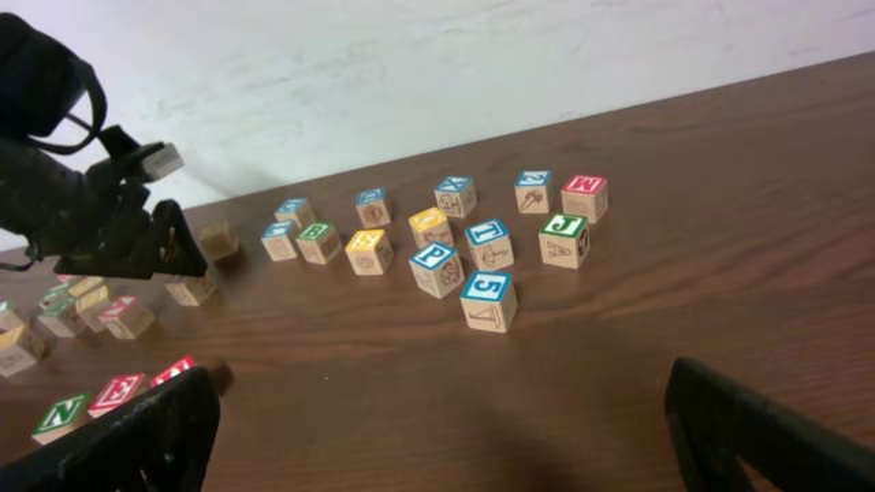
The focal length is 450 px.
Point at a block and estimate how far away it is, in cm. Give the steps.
Location: (487, 294)
Endpoints: (487, 330), (490, 273)
Apparent size = sqrt((490 - 487)**2 + (330 - 273)**2) = 57 px
Real size ~ 4.0 cm
Depth = focal length * real size / apparent size = 450 * 4.0 / 57 = 31.6 cm
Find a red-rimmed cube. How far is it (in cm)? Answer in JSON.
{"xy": [126, 387], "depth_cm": 31.9}
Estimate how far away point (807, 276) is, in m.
0.284
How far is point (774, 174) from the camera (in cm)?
38.1
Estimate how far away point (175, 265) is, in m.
0.395
